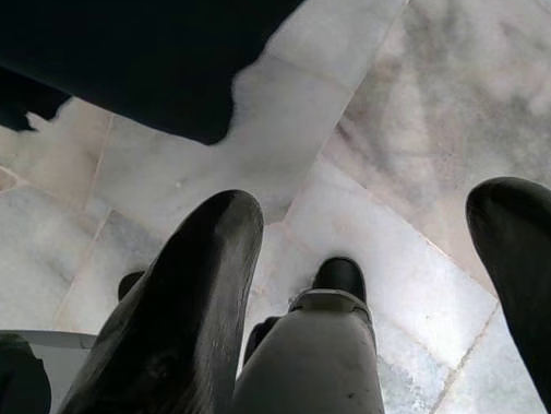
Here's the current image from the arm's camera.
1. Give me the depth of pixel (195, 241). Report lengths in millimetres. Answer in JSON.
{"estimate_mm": 72}
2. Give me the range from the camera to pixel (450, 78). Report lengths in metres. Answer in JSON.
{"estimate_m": 0.594}
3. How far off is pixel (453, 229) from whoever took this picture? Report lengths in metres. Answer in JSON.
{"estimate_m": 0.590}
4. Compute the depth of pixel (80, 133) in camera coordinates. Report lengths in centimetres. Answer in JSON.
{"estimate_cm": 69.3}
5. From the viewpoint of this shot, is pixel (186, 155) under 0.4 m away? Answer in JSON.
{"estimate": false}
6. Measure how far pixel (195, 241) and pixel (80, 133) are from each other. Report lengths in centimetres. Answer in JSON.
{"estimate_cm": 69.4}
